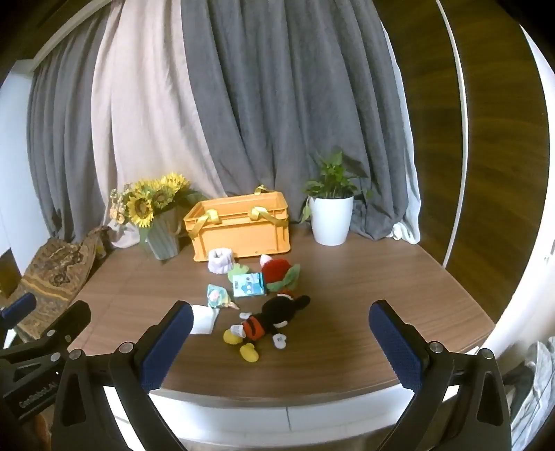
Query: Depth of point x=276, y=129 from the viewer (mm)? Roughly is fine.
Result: 611mm
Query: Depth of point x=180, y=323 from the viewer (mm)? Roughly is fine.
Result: 85mm
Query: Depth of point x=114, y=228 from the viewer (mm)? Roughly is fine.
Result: 714mm
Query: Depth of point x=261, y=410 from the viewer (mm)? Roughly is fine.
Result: 248mm
